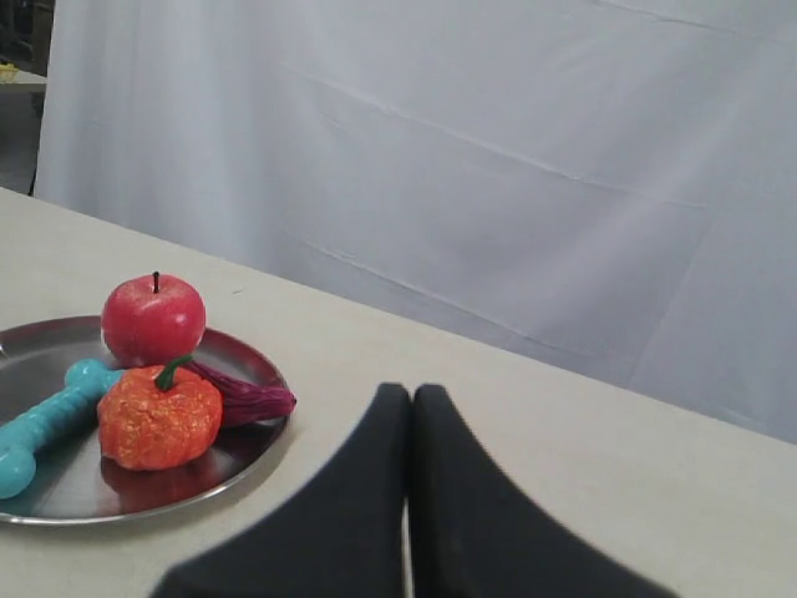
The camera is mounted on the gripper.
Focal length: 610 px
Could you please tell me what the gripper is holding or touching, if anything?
Nothing
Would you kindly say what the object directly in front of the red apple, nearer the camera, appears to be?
A small orange toy pumpkin
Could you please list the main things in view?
Metal plate, red apple, orange pumpkin, teal bone-shaped toy, dark red item, table, white curtain, black gripper
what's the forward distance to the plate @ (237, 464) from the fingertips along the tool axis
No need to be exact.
The plate @ (237, 464): 259 millimeters.
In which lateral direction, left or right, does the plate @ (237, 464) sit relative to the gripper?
Pretty sure it's left.
